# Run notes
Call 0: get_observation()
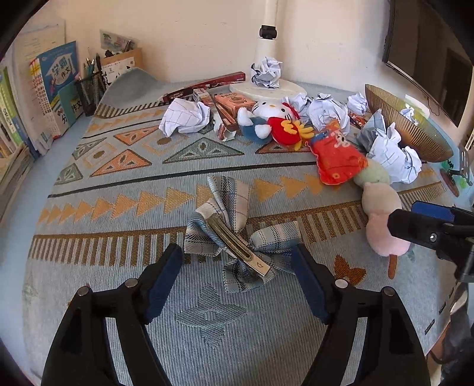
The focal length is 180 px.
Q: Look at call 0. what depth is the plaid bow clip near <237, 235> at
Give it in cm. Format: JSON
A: {"value_cm": 11.2}
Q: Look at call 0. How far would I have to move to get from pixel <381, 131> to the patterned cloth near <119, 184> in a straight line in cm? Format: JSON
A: {"value_cm": 32.1}
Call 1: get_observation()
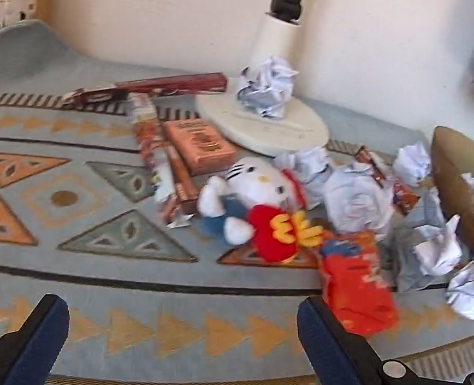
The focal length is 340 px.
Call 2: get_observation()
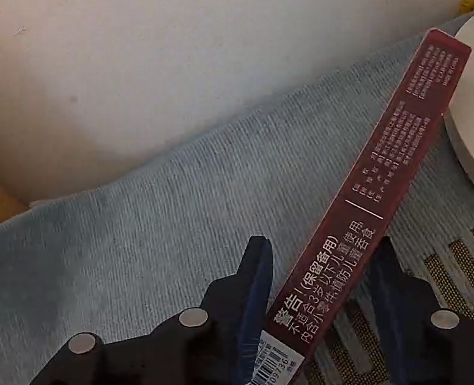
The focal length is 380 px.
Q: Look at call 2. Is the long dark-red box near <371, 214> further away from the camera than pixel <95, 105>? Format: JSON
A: {"value": false}
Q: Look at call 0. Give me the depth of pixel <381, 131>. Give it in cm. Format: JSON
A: {"value_cm": 17.0}
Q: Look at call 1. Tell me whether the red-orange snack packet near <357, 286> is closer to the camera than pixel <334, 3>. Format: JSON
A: {"value": true}
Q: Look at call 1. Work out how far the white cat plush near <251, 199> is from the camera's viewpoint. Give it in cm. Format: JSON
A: {"value_cm": 22.3}
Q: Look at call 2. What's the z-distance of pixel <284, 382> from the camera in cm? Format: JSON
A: {"value_cm": 9.8}
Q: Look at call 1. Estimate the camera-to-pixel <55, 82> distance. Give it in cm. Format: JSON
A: {"value_cm": 32.3}
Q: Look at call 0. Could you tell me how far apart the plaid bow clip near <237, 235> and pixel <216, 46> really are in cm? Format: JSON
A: {"value_cm": 41.7}
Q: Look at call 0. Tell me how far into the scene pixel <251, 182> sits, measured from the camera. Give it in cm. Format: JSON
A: {"value_cm": 16.8}
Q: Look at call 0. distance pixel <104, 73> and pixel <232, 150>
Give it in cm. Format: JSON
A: {"value_cm": 33.8}
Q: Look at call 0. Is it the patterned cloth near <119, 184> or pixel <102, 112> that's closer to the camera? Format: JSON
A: {"value": "patterned cloth near <119, 184>"}
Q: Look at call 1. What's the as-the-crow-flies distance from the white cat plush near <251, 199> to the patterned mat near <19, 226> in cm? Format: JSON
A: {"value_cm": 15.3}
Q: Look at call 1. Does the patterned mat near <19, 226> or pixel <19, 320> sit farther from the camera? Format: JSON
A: {"value": "patterned mat near <19, 226>"}
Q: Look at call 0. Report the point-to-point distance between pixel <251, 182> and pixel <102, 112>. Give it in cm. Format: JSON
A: {"value_cm": 32.2}
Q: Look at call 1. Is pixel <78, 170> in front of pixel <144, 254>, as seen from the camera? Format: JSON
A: {"value": false}
